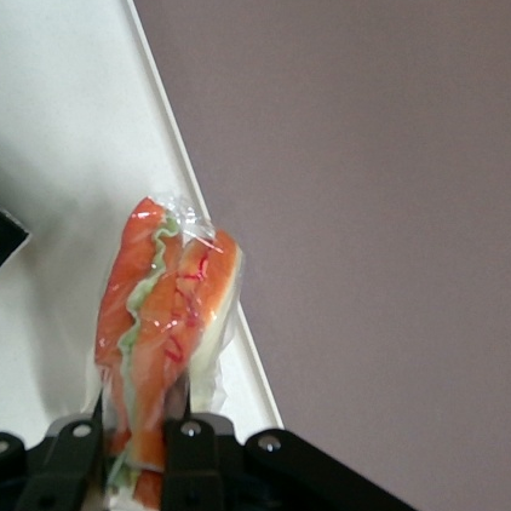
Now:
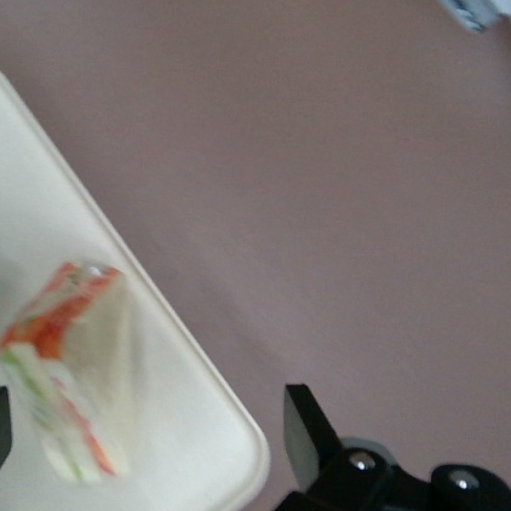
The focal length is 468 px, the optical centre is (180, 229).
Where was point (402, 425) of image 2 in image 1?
[417, 466]
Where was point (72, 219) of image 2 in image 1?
[150, 164]
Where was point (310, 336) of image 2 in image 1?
[362, 359]
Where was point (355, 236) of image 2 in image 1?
[438, 269]
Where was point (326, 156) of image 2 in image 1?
[438, 175]
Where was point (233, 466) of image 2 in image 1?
hidden
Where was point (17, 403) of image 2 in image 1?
[35, 359]
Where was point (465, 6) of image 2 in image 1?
out of view
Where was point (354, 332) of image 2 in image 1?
[404, 366]
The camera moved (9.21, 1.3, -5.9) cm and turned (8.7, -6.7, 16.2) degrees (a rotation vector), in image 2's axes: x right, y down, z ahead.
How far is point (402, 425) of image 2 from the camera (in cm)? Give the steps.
Same point in image 1: (417, 466)
Lens distortion: small
Without the rotation = (417, 466) rotated by (-8.7, 6.7, -16.2) degrees = (595, 487)
Shift in x = 595 - 402 = 193 px
Pixels from centre = 595 - 180 = 415 px
Depth = (focal length * move right - pixels from centre * move ahead) / shift = (468 * 9.21 - 415 * (-5.9)) / 193 = (4310.28 - (-2448.5)) / 193 = 6758.78 / 193 = 35.0 cm
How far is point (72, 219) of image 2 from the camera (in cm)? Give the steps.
Same point in image 1: (150, 164)
Lens distortion: small
Without the rotation = (150, 164) rotated by (-8.7, 6.7, -16.2) degrees = (197, 238)
Shift in x = 197 - 72 = 125 px
Pixels from centre = 197 - 180 = 17 px
Depth = (focal length * move right - pixels from centre * move ahead) / shift = (468 * 9.21 - 17 * (-5.9)) / 125 = (4310.28 - (-100.3)) / 125 = 4410.58 / 125 = 35.3 cm
